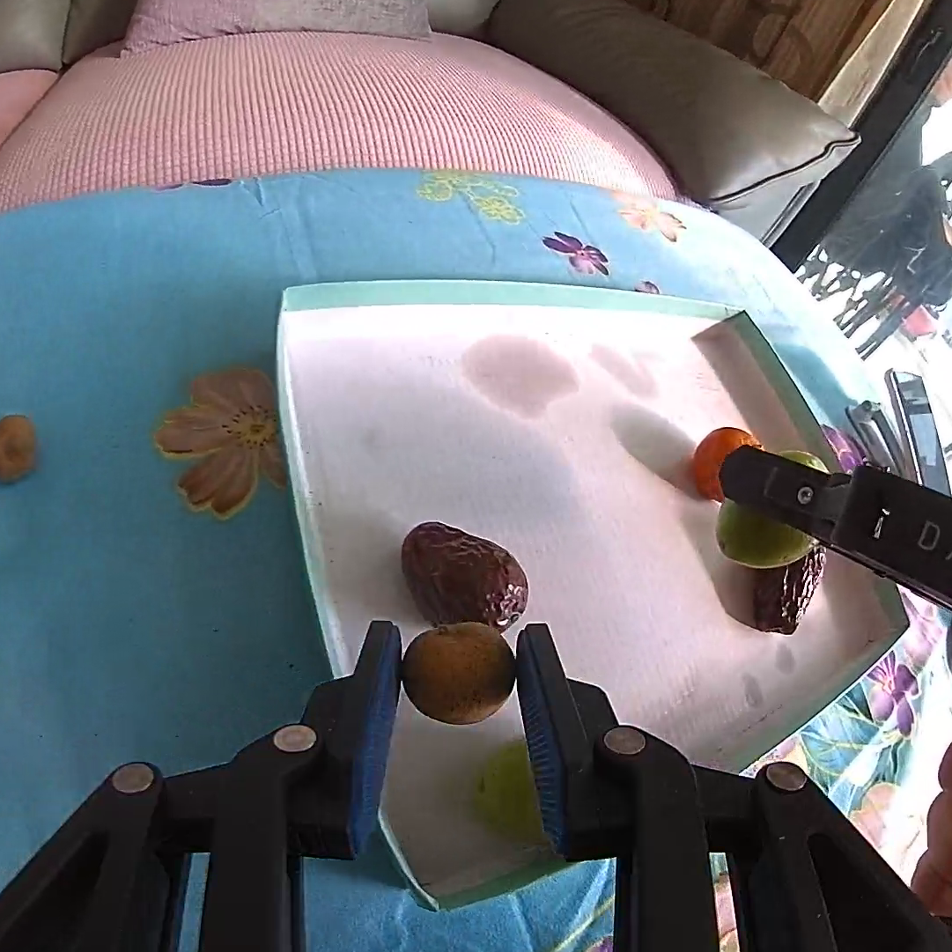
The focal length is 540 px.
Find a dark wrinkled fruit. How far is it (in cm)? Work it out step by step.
Location: (460, 575)
Edges: (403, 570), (526, 580)
Size in the image = √((526 − 403)² + (580 − 570)²) = 123 px
Real size ≈ 4.1 cm
Distance from the camera = focal length × real size / size in the image = 540 × 4.1 / 123 = 18.0 cm
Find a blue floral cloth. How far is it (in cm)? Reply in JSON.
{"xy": [63, 623], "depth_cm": 15.0}
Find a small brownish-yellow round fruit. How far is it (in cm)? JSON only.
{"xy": [460, 671], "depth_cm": 11.5}
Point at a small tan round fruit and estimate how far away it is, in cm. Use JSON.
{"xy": [10, 456], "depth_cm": 15.9}
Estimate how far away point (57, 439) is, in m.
0.18
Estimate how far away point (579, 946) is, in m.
0.14
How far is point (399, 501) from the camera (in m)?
0.21
